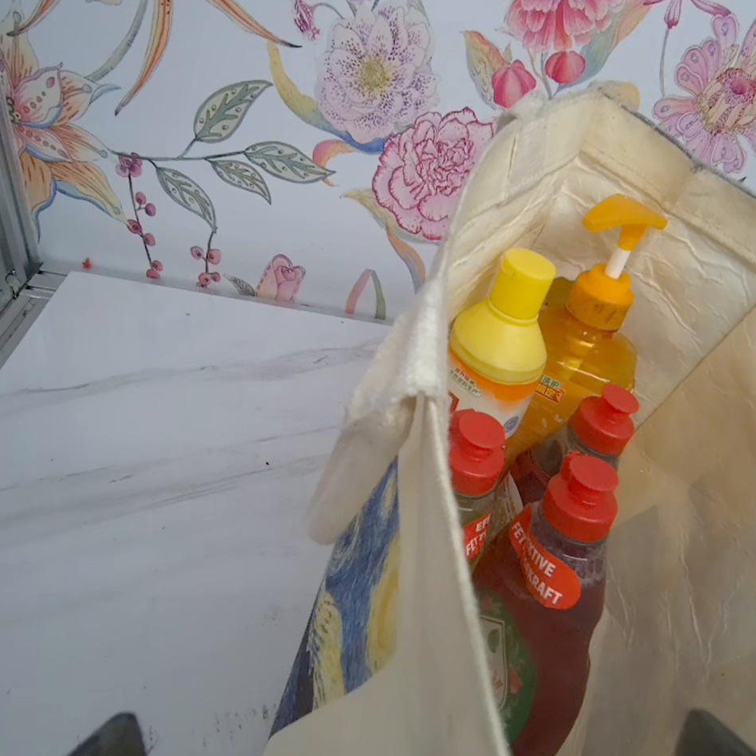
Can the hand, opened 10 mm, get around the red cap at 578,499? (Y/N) N
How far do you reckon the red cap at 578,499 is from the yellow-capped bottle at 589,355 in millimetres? 127 mm
